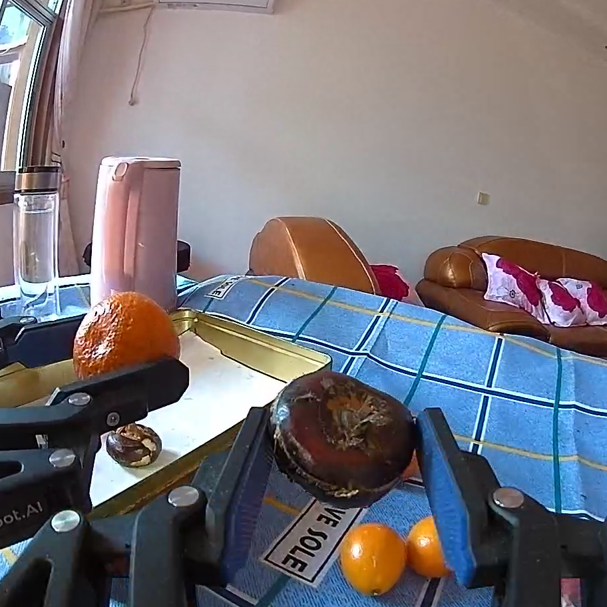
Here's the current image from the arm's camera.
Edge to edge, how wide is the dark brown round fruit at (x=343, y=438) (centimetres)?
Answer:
The dark brown round fruit at (x=343, y=438): about 3.9 centimetres.
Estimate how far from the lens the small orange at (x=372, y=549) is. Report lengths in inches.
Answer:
It's roughly 7.3 inches from the lens.
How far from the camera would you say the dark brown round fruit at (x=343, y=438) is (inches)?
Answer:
I'd estimate 4.0 inches.
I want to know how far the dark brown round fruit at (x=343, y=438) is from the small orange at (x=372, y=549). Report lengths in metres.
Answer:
Close to 0.125 metres.
